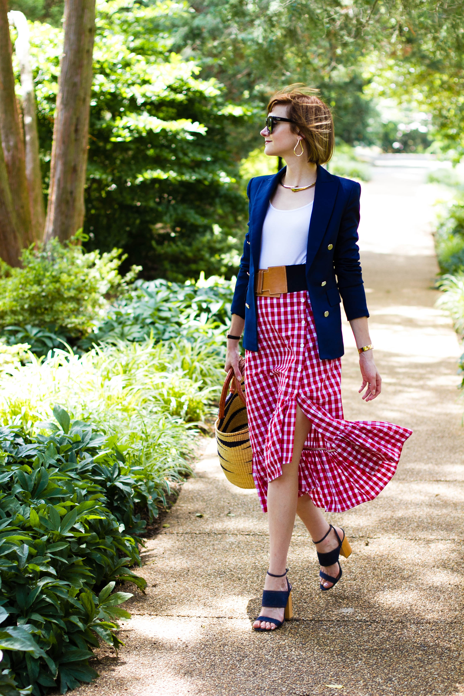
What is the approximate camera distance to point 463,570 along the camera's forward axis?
9.36ft

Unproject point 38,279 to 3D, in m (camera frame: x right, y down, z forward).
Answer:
(-1.74, -0.61, 5.73)

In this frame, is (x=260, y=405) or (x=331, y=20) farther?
(x=331, y=20)

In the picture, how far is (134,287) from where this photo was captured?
23.6ft

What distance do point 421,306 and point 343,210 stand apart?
242 inches

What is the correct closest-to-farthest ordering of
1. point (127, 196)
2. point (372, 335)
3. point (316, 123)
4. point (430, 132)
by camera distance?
point (316, 123) → point (372, 335) → point (127, 196) → point (430, 132)

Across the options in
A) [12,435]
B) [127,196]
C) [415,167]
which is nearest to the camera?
[12,435]

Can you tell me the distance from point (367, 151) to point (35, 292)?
57.7 m

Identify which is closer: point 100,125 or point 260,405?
point 260,405

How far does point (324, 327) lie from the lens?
2.42 m

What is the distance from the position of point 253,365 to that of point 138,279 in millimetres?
5866

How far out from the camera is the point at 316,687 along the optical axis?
2125 mm

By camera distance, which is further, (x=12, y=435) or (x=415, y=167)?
(x=415, y=167)

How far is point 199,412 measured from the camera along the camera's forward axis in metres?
4.66

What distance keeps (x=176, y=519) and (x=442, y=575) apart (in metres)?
1.37

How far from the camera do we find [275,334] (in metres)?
2.51

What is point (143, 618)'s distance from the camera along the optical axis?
8.34ft

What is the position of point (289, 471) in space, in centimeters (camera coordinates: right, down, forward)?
(22, 47, 245)

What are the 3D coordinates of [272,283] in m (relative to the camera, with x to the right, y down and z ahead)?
(0.16, -0.25, 2.49)

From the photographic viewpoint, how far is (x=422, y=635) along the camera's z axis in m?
2.40

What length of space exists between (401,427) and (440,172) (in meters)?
24.4

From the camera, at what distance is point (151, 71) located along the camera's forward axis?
822 centimetres

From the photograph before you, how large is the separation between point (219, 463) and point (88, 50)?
185 inches
